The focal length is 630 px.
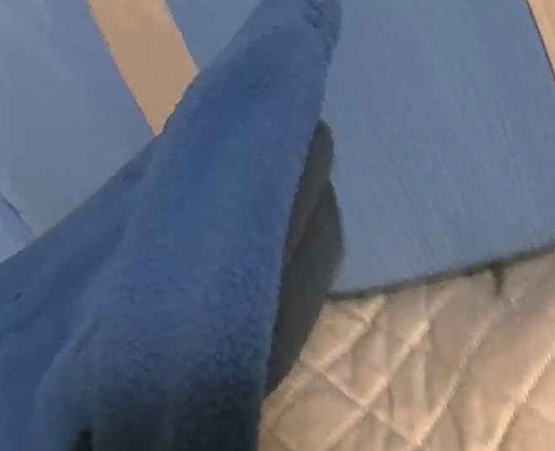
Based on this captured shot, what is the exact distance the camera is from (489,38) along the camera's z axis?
0.894 feet

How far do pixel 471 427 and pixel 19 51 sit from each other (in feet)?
1.04

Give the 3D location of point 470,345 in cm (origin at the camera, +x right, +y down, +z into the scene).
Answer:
(10.5, 6.1, 32.6)

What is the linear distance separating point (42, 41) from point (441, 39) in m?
0.21

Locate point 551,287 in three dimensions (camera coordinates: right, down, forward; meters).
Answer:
(0.147, 0.028, 0.314)

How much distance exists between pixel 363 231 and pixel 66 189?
0.575 ft

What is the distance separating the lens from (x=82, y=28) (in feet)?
1.04

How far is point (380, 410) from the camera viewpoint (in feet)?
1.11

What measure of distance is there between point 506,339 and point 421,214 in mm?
78

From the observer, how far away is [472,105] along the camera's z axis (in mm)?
289

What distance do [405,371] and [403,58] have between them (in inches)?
6.64

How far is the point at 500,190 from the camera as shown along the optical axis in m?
0.31

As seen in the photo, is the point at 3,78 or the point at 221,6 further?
the point at 3,78

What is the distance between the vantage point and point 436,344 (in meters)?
0.34

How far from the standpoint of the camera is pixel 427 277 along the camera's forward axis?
37.6cm

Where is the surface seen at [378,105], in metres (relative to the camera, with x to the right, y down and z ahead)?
(0.049, -0.058, 0.299)

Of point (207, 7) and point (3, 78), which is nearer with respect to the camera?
point (207, 7)

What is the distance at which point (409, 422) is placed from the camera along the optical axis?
0.32 meters

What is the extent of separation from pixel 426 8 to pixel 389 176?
3.42 inches

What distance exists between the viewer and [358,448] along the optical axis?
33.2 centimetres

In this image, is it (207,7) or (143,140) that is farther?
(143,140)
